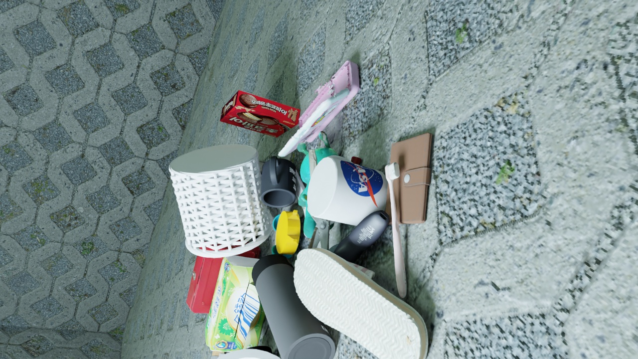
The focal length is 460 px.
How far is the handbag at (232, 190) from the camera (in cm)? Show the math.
Edges: (189, 187), (260, 186)
True size ≈ 17.2 cm
Size in the image = √((260 - 189)² + (187 - 186)²) = 71 px
Distance = focal length × true size / size in the image = 460 × 17.2 / 71 = 111.4 cm
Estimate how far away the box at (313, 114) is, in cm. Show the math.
Edges: (358, 68), (278, 156)
True size ≈ 23.0 cm
Size in the image = √((358 - 278)² + (156 - 68)²) = 119 px
Distance = focal length × true size / size in the image = 460 × 23.0 / 119 = 88.9 cm
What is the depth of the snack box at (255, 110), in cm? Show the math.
Edges: (225, 104), (296, 125)
True size ≈ 17.9 cm
Size in the image = √((296 - 225)² + (125 - 104)²) = 74 px
Distance = focal length × true size / size in the image = 460 × 17.9 / 74 = 111.3 cm
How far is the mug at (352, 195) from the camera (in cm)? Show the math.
Edges: (307, 190), (387, 191)
True size ≈ 12.3 cm
Size in the image = √((387 - 307)² + (191 - 190)²) = 80 px
Distance = focal length × true size / size in the image = 460 × 12.3 / 80 = 70.7 cm
